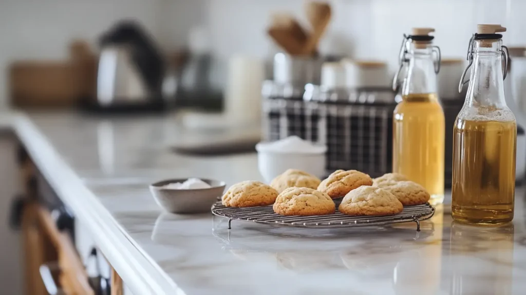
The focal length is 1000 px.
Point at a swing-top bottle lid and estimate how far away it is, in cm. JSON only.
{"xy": [488, 34], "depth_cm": 113.1}
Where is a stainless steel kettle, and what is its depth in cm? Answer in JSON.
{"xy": [129, 69], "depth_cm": 280.9}
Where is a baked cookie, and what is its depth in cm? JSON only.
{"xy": [370, 202], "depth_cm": 112.8}
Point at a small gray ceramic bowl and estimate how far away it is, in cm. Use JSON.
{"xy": [187, 197], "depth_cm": 124.5}
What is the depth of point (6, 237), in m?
2.529
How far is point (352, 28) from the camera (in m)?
2.037
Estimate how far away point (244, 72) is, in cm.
240.1
